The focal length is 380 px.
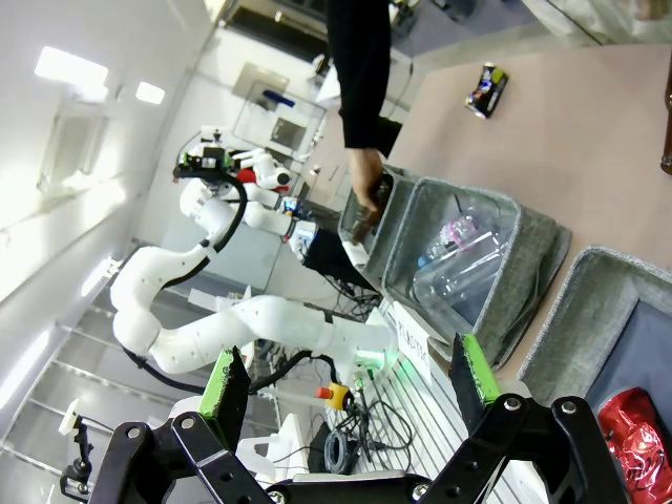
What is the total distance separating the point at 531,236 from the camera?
0.422 metres

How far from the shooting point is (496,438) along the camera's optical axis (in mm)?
84

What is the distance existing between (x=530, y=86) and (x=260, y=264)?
4.240 metres

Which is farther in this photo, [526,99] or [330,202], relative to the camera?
[330,202]

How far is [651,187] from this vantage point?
0.336 meters

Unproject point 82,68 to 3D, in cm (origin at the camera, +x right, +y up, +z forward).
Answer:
(-211.9, 158.9, 240.7)

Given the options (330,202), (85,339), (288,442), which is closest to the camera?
(288,442)

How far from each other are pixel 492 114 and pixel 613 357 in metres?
0.529

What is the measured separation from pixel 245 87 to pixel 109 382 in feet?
13.306

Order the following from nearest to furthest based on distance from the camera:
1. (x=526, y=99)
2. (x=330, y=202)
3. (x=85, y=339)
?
(x=526, y=99)
(x=330, y=202)
(x=85, y=339)

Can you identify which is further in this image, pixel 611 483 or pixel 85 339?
pixel 85 339

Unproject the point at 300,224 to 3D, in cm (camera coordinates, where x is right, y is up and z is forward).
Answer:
(-18.9, 18.6, 201.4)

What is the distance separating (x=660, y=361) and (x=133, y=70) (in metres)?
4.412

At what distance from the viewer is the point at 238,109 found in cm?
485.4

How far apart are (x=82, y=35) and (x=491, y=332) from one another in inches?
133.84

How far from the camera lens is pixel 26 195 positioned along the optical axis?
2304 millimetres

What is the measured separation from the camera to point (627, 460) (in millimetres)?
243

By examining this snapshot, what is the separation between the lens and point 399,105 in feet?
10.119

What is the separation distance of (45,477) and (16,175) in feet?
8.135

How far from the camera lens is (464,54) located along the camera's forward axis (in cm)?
233.3

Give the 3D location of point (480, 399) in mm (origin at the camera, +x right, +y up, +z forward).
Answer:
(42, -41, 101)

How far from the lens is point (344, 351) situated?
98.3 cm

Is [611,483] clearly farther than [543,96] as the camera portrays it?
No
